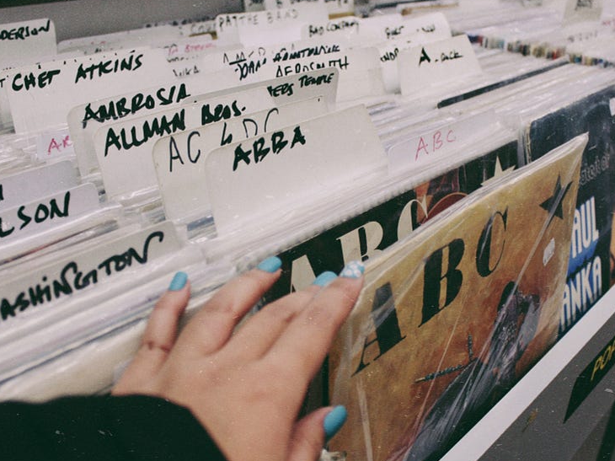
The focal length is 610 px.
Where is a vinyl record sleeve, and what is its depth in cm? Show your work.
Location: (601, 187)
Edges: (563, 332), (606, 87)
Span in the image = √((606 − 563)² + (332 − 87)²) = 249 px
Physical span ≈ 23.0 cm
Distance from the camera = focal length × physical span ÷ span in the image = 610 × 23.0 ÷ 249 = 56.3 cm
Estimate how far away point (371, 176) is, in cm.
37.7
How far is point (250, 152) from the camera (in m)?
0.32
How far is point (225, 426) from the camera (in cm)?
25.5
